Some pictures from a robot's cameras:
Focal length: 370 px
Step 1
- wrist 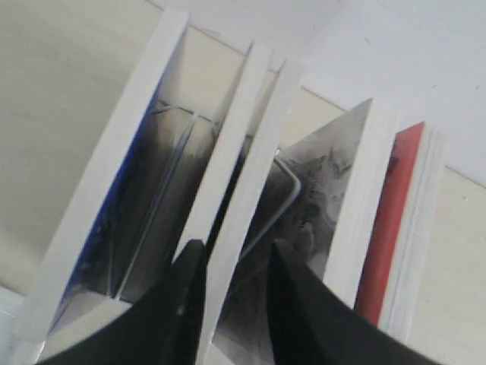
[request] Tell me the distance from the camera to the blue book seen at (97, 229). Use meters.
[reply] 0.155m
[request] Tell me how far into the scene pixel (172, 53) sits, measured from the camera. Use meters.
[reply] 0.173m
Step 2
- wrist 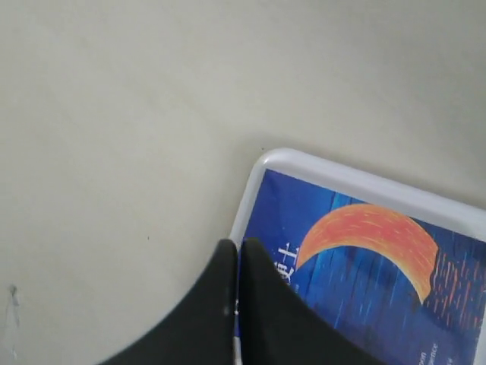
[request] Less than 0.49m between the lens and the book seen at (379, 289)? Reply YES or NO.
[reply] YES
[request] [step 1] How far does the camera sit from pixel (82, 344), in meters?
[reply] 0.064m
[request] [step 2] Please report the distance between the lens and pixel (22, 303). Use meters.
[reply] 0.360m
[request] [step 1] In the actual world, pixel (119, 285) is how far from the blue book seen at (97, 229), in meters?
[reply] 0.196m
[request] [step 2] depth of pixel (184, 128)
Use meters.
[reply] 0.387m
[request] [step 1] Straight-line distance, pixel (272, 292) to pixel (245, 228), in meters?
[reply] 0.049m
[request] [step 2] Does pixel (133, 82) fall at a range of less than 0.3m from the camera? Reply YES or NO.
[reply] NO
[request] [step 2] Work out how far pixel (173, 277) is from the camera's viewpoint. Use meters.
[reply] 0.355m
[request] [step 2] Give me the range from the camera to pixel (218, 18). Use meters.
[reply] 0.410m
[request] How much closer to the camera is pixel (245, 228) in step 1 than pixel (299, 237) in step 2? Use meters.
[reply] 0.192m
